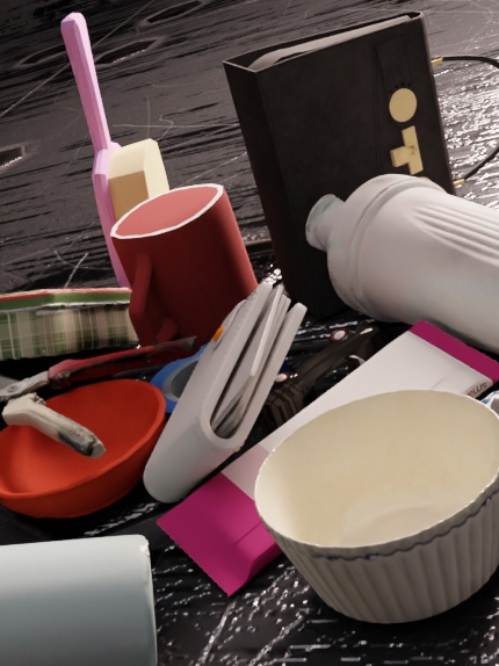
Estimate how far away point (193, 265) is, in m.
0.72
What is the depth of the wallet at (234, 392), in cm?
58.9
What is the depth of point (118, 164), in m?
0.83
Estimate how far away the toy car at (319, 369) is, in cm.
62.2
